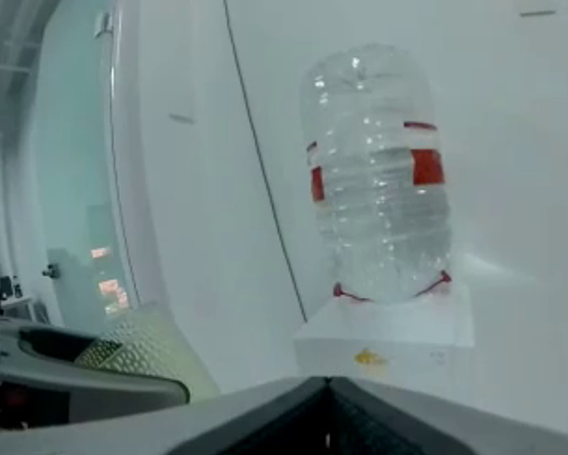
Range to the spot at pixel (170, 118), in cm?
about 88.1 cm

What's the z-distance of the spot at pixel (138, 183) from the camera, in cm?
about 79.0 cm

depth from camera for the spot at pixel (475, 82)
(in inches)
about 19.8 in

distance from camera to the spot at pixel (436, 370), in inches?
about 13.5 in

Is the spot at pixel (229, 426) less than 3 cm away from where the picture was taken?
no

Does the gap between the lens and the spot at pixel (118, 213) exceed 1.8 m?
no

